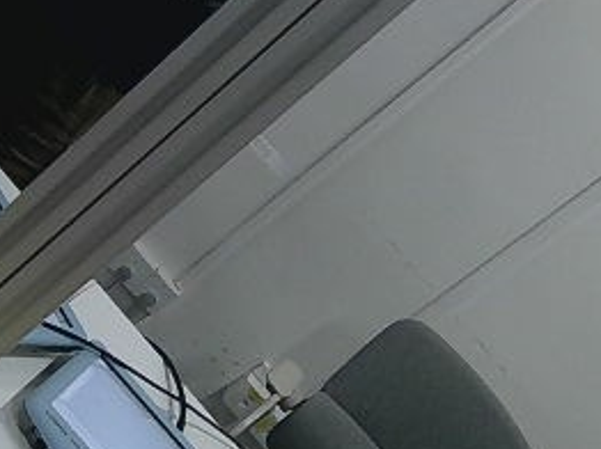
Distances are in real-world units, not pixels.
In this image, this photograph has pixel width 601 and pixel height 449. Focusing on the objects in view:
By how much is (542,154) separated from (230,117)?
1.988 meters

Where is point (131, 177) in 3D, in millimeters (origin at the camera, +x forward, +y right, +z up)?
(559, -89, 25)

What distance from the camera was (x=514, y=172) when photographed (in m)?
2.468

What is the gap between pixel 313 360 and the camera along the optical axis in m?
2.624

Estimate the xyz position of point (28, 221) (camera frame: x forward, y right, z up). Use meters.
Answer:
(0.570, -0.149, 0.002)

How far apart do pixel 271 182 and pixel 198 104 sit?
1.995 meters

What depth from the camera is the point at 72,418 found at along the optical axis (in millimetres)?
1007

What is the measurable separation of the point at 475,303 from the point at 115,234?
204.5 centimetres

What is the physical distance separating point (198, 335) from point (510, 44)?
3.268 feet

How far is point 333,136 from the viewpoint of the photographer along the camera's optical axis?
2.504 metres

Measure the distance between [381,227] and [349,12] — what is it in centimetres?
201.1

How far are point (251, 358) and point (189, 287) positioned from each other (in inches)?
9.27

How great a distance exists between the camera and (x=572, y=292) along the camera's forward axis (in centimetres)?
250.7

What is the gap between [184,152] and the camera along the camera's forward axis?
55.4 cm

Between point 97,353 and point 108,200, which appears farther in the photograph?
point 97,353

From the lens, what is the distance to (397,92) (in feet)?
8.083

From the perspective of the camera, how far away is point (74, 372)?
1068 millimetres

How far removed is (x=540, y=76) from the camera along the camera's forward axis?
2418 mm

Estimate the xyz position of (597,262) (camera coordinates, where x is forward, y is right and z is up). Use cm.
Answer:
(248.5, 65.5, -8.7)
